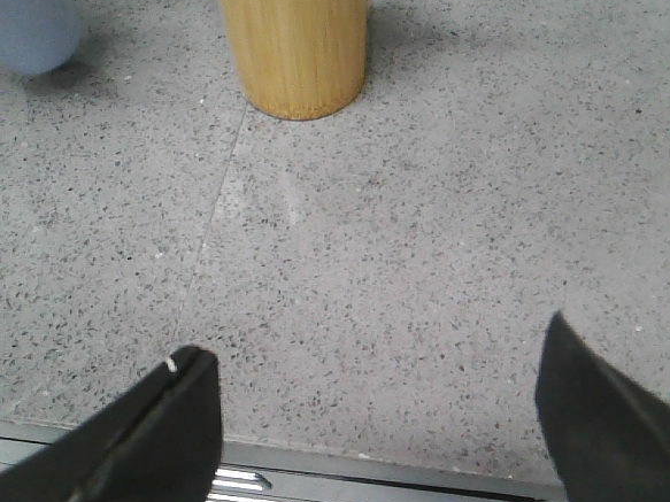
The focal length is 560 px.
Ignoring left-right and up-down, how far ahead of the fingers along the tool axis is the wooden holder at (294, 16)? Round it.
20 cm.
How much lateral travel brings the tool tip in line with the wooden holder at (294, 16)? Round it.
Left 4 cm.
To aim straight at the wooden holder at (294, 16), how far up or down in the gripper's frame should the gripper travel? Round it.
Up 7 cm.
